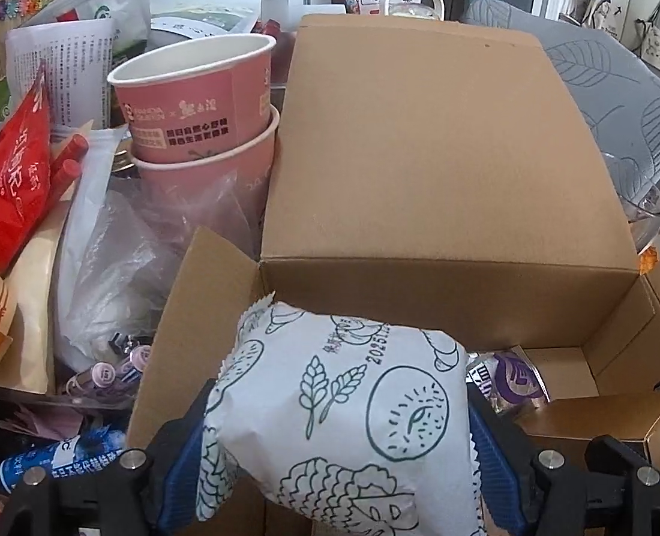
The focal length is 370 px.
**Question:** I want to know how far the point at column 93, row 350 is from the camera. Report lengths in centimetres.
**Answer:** The depth is 15.9cm.

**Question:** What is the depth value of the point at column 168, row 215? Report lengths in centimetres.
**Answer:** About 14.6cm.

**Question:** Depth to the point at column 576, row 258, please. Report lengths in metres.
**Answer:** Roughly 0.174m from the viewpoint.

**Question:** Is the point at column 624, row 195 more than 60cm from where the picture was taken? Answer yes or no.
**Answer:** No

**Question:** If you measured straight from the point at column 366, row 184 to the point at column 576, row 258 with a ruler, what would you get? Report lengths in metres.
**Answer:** It's about 0.126m.

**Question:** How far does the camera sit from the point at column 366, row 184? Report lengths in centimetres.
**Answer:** It's 19.1cm away.

